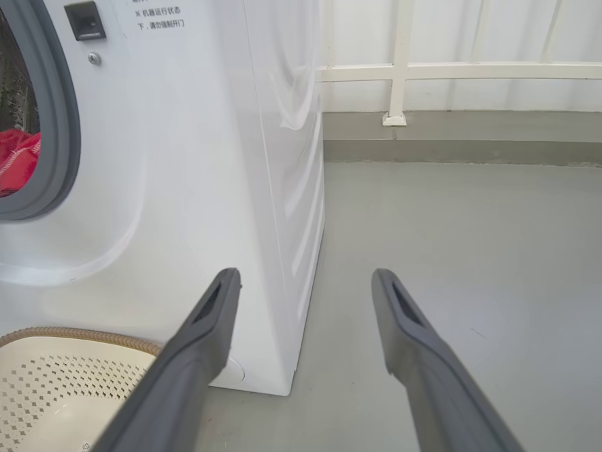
Tell me the distance from the viewpoint to the big white boxy washing machine at column 187, row 150. Answer: The distance between the lens and the big white boxy washing machine at column 187, row 150 is 24.2 centimeters.
What distance separates pixel column 203, row 348 from the camera? Answer: Pixel column 203, row 348 appears at a camera distance of 7.6 centimeters.
Give an estimate of the distance between pixel column 109, row 82 and the big white boxy washing machine at column 187, row 150. Answer: In the real scene, pixel column 109, row 82 and the big white boxy washing machine at column 187, row 150 are separated by 7.3 centimeters, point to point.
Pixel column 386, row 297 vs pixel column 188, row 59: is the first one farther from the camera? (yes/no) Answer: No
In terms of distance from the camera, does pixel column 195, row 353 exceed pixel column 109, row 82? (yes/no) Answer: No
If you measured from the camera, would pixel column 486, row 312 or pixel column 16, row 346 be closer? Answer: Measured from the camera, the closer of pixel column 486, row 312 and pixel column 16, row 346 is pixel column 16, row 346.
